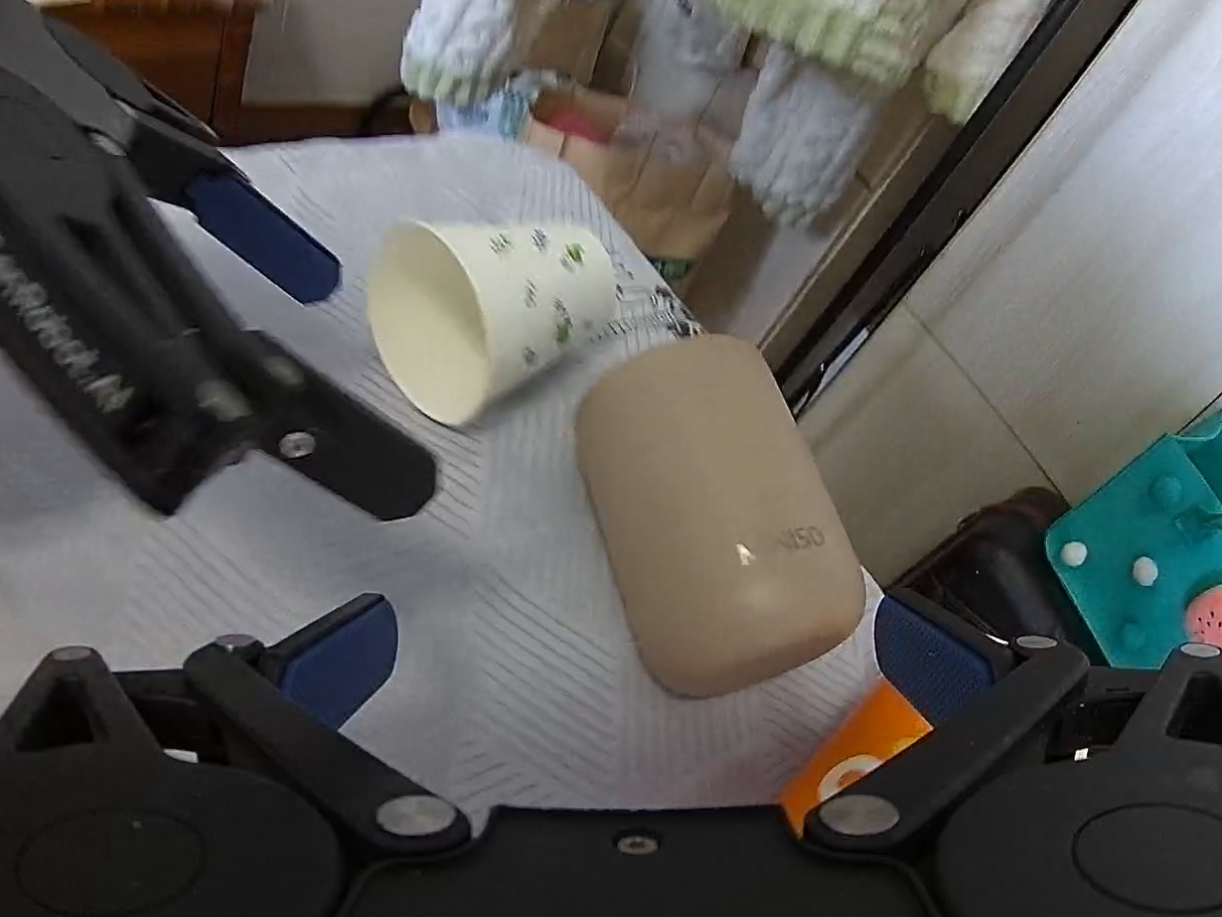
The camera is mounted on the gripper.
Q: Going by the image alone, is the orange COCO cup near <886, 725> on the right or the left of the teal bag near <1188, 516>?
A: left
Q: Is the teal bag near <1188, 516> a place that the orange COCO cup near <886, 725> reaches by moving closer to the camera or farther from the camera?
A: farther
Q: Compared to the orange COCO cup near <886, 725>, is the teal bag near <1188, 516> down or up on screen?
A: up
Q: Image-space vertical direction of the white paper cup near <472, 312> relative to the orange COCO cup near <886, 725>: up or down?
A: up
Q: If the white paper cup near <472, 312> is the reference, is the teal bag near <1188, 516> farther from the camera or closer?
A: farther
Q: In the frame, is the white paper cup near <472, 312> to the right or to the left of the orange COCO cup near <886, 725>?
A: left
